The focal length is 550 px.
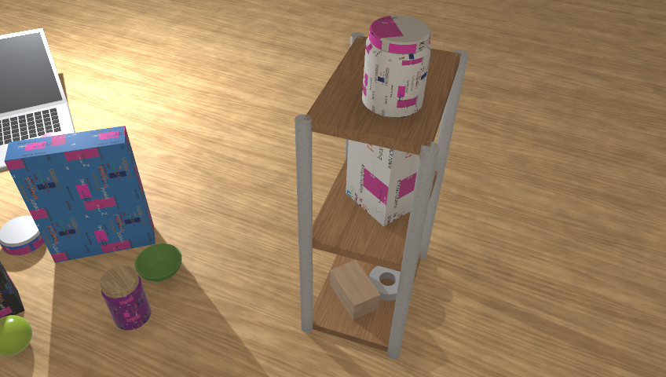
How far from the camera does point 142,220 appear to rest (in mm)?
1080

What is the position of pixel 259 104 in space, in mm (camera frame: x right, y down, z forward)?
(-202, -232, 1515)

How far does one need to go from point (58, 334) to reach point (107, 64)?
0.951 meters

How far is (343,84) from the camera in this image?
0.745 metres

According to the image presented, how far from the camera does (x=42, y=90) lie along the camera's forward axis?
4.764ft

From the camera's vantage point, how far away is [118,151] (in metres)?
0.961

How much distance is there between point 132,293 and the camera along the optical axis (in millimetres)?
927

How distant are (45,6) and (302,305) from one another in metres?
1.615

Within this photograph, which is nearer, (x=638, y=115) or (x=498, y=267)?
(x=498, y=267)

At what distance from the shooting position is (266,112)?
148.5 cm

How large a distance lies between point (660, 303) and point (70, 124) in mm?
1399

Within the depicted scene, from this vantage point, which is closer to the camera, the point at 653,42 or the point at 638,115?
the point at 638,115

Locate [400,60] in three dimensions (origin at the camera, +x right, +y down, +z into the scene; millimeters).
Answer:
(78, -147, 628)

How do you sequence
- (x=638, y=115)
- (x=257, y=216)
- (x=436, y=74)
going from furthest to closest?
(x=638, y=115) > (x=257, y=216) > (x=436, y=74)

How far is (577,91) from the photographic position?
1.597 m

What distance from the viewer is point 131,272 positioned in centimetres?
93.9

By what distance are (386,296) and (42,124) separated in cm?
99.4
